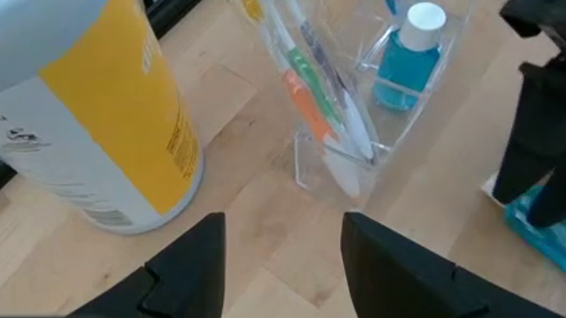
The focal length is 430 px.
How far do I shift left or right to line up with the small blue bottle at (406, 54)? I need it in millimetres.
96 right

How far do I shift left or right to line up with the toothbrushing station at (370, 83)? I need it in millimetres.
94 right

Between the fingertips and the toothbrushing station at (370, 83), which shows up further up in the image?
the toothbrushing station at (370, 83)

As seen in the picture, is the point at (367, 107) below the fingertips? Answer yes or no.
no

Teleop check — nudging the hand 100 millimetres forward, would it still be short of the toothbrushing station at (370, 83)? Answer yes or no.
yes

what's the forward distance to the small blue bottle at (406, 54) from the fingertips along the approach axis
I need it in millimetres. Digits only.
186

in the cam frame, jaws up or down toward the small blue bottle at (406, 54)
up

